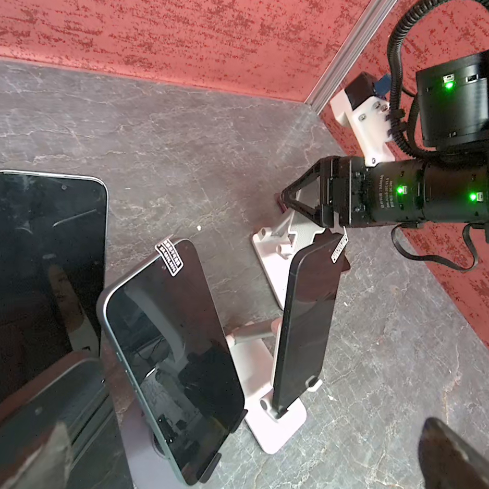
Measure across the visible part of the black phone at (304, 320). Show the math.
True size ≈ 15.8 cm
Edge pixels: (278, 415), (329, 231)
Size in the image = √((329 - 278)² + (415 - 231)²) = 191 px
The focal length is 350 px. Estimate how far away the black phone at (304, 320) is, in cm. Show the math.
Depth = focal length · true size / size in the image = 350 · 15.8 / 191 = 29.0 cm
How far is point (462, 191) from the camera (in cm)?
28.3
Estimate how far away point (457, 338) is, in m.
0.595
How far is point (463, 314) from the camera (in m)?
0.704
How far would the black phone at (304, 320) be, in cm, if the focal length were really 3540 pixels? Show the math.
Depth = focal length · true size / size in the image = 3540 · 15.8 / 191 = 292.8 cm
